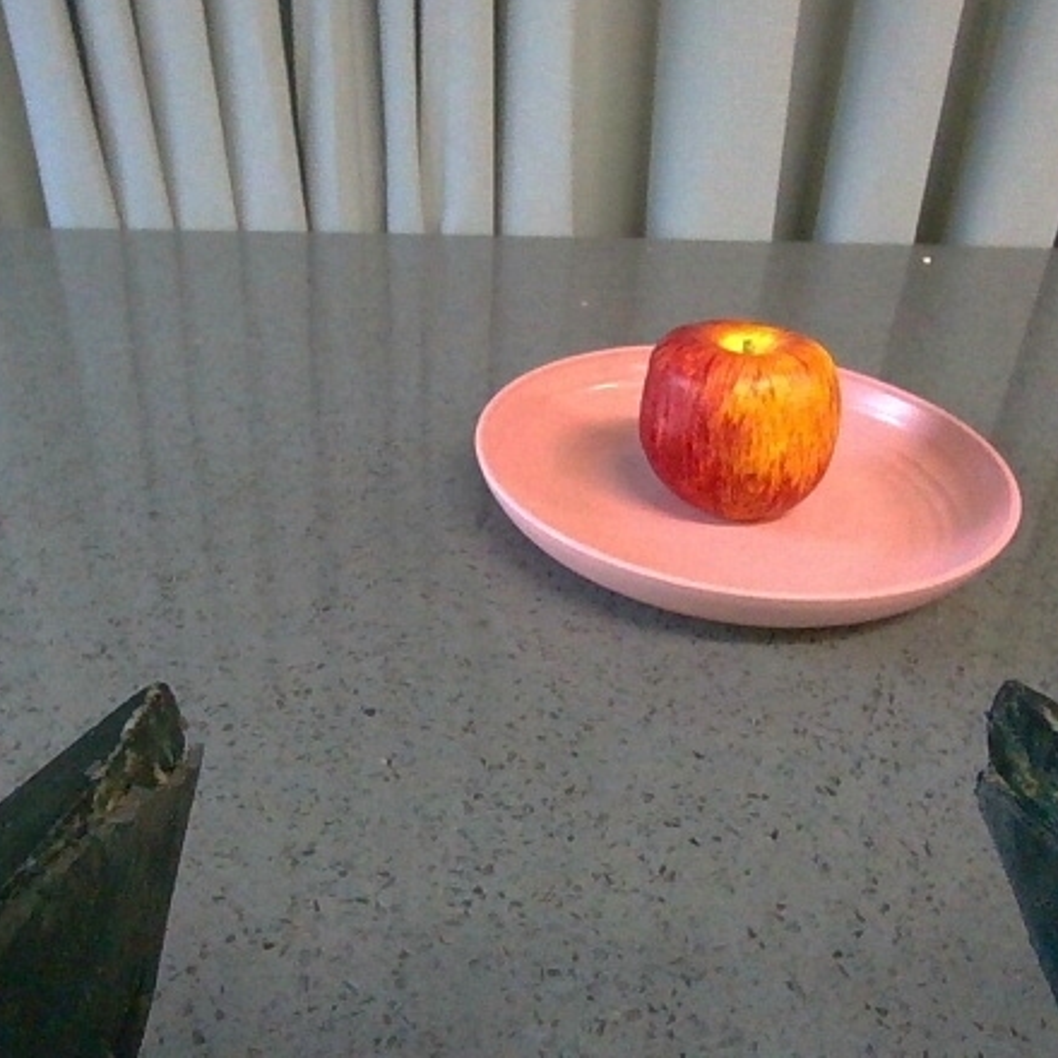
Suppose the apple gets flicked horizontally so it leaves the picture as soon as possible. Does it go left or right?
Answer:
right
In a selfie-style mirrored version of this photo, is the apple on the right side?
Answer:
no
